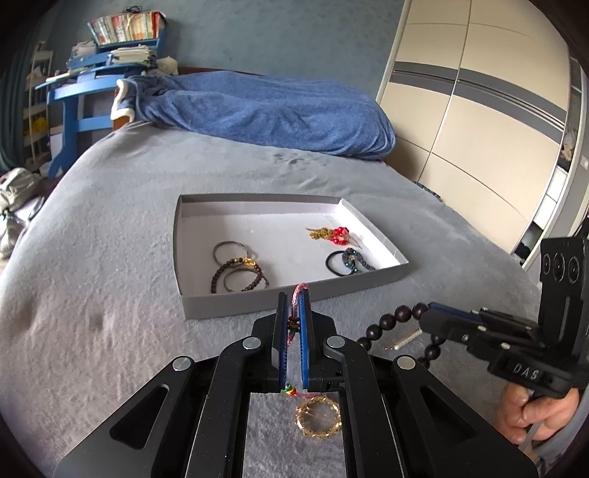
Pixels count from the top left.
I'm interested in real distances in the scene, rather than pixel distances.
How far is it from the spot at pixel (442, 231) over to the spot at pixel (353, 93)? The distance is about 39.4 in.
What's the z-distance of the spot at pixel (442, 231) from the camera? I'd estimate 21.5 in.
Camera-to-spot at pixel (164, 214) range? Roughly 11.9 in.
I want to know how far the spot at pixel (299, 149) is from the camera. The depth is 37.4 in.
From the camera's point of view, how much farther is the spot at pixel (394, 173) than the spot at pixel (282, 186)? The spot at pixel (394, 173) sits 19.7 in further back.
How much distance separates the camera from the spot at pixel (345, 215)? Around 16.2 in.
What distance is the spot at pixel (353, 93) from the camera at? I'd estimate 42.6 in.
